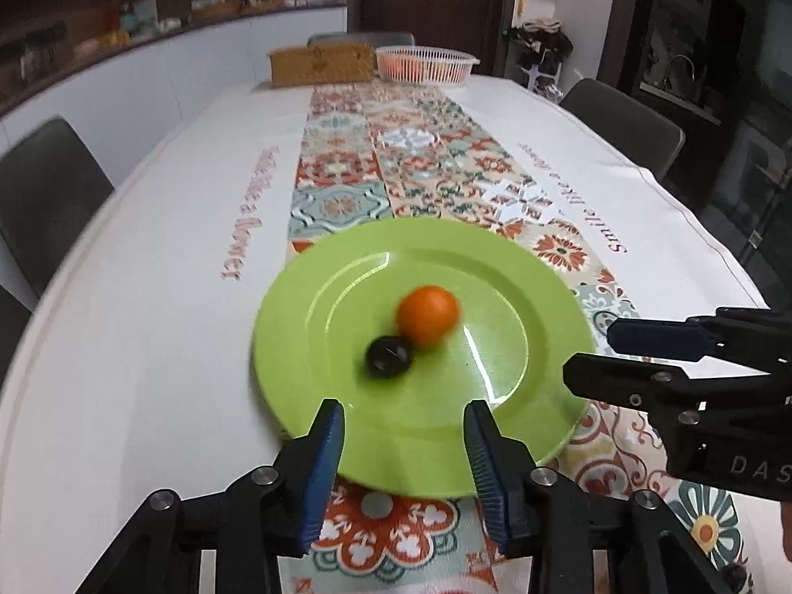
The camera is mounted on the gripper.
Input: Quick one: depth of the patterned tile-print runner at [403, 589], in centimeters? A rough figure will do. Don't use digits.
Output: Fourteen centimetres.
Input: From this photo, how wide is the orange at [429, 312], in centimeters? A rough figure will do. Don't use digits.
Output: Four centimetres.
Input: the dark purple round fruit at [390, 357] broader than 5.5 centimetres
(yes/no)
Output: No.
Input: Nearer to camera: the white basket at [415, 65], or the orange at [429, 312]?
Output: The orange.
